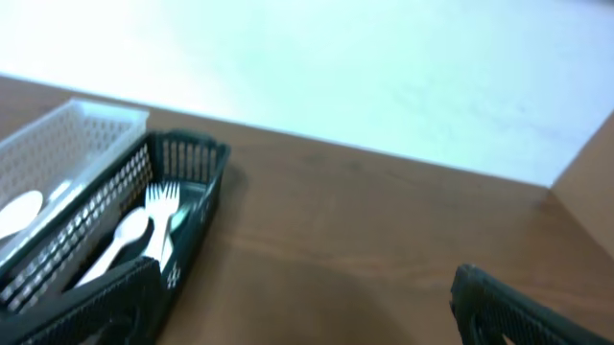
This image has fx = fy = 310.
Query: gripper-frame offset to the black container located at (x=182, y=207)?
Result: 176 mm left, 161 mm down, 311 mm forward.
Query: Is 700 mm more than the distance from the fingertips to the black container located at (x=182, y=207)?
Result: Yes.
